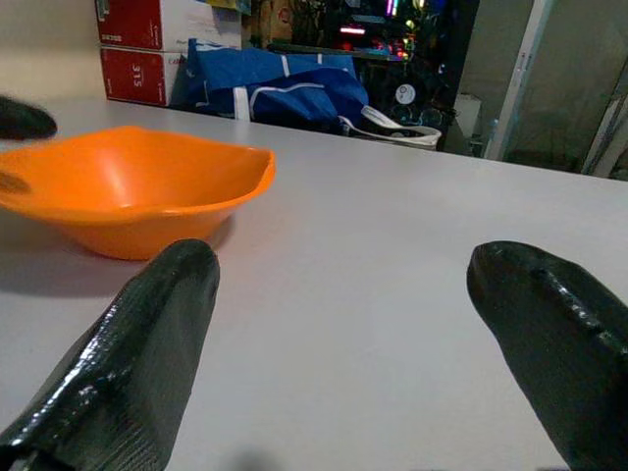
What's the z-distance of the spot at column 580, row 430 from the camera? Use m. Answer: The spot at column 580, row 430 sits about 0.068 m away.
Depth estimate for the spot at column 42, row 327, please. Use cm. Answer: It's about 21.0 cm away.
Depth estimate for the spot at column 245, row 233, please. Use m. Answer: That's 0.332 m.
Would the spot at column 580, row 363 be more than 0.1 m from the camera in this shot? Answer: No
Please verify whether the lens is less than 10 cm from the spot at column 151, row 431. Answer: Yes
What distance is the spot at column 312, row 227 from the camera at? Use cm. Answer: 35.6 cm from the camera.
